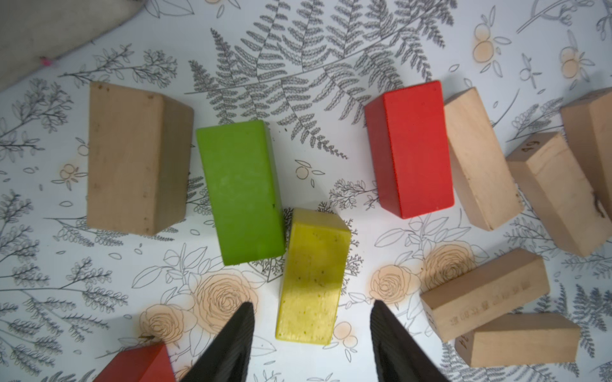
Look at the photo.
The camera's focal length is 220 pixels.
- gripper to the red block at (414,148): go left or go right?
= right
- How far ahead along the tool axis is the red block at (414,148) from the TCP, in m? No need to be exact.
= 0.04
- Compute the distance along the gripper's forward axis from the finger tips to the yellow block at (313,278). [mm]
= 15
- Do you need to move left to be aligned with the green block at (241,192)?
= Yes.
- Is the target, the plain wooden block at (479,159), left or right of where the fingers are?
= right
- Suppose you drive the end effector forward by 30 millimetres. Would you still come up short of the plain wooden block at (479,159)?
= Yes.
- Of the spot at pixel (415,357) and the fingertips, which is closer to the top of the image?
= The fingertips.
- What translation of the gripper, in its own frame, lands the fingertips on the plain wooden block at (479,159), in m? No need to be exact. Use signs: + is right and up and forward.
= (0.10, 0.05, 0.05)
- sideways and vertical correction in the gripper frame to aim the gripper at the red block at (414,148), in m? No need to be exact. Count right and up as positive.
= (0.05, 0.06)
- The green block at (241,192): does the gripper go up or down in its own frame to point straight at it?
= up
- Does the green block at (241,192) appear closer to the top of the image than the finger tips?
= Yes.
